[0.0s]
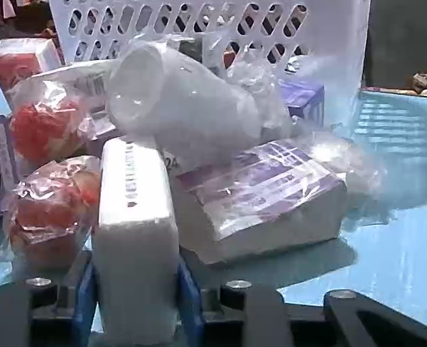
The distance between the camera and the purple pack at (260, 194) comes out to 7.9 inches.
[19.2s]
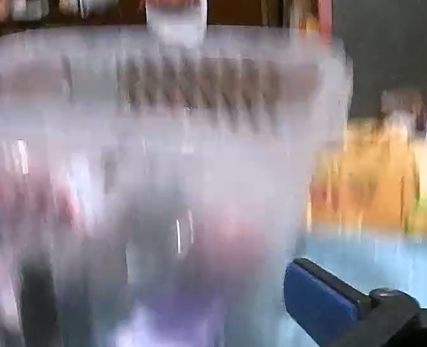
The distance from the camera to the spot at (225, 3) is 91.0 inches.
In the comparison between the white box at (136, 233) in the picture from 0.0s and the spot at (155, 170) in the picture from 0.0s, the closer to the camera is the white box at (136, 233) in the picture from 0.0s.
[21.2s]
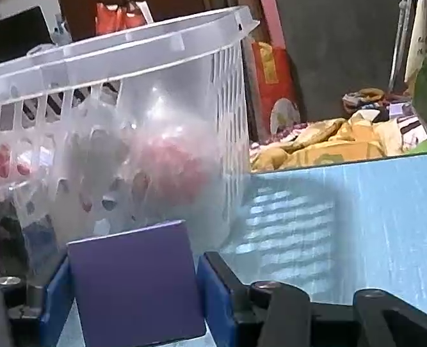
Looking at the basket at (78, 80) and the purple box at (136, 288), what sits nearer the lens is the purple box.
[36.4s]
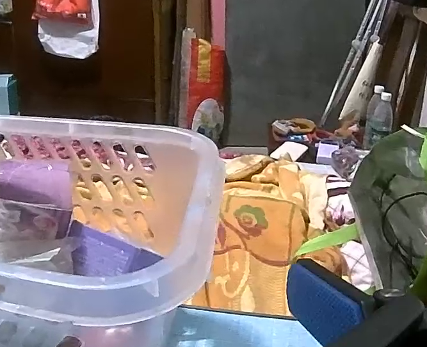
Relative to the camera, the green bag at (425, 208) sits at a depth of 34.8 inches.
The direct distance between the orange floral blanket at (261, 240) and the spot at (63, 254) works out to 24.7 inches.
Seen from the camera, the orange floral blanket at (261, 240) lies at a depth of 33.1 inches.
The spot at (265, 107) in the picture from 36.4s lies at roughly 105.6 inches from the camera.
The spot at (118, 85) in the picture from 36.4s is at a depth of 94.5 inches.
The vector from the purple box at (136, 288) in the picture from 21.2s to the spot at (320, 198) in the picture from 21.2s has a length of 8.8 inches.
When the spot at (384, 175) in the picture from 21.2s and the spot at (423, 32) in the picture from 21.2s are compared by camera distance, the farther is the spot at (423, 32) in the picture from 21.2s.
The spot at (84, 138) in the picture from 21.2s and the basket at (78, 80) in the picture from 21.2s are 1.4 inches apart.
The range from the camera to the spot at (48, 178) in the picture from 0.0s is 7.4 inches.
